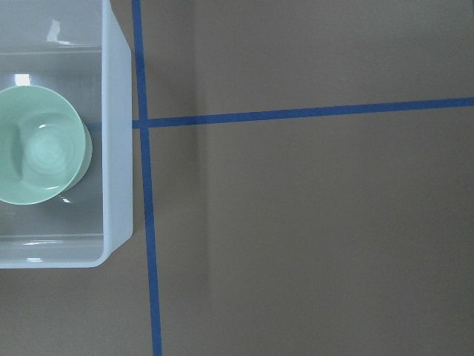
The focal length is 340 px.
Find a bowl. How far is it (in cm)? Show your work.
Location: (45, 137)
Edges: (46, 88), (46, 199)
Size in the image = 199 − 88 = 111 px
Actual size ≈ 11.9 cm
Depth = focal length × actual size / size in the image = 340 × 11.9 / 111 = 36.5 cm
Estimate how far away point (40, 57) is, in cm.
38.7
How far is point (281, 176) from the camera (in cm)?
38.3
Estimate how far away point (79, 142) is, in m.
0.382
